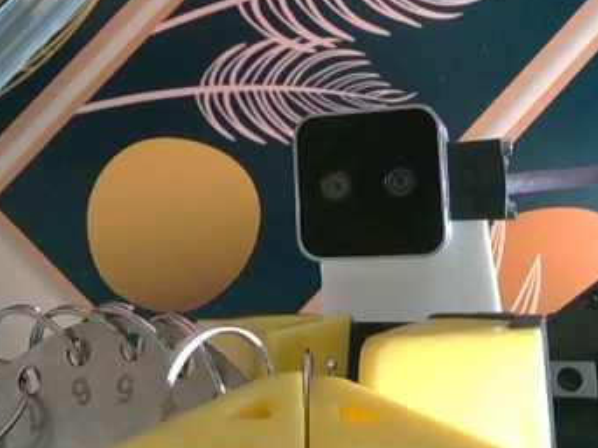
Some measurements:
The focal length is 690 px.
**Question:** what depth is the spot at pixel (336,107) at
Roughly is fine.
**Answer:** about 699 millimeters

**Question:** what depth is the spot at pixel (500,9) at
Roughly is fine.
**Answer:** about 689 millimeters

**Question:** what depth is the spot at pixel (245,445) at
Roughly is fine.
**Answer:** about 74 millimeters

**Question:** what depth is the spot at pixel (9,259) at
Roughly is fine.
**Answer:** about 714 millimeters

**Question:** what depth is the spot at pixel (441,373) at
Roughly is fine.
**Answer:** about 110 millimeters

**Question:** what depth is the spot at pixel (535,371) at
Roughly is fine.
**Answer:** about 117 millimeters

**Question:** is the spot at pixel (196,112) closer than 900 millimeters to the camera
(Y/N)
**Answer:** Y

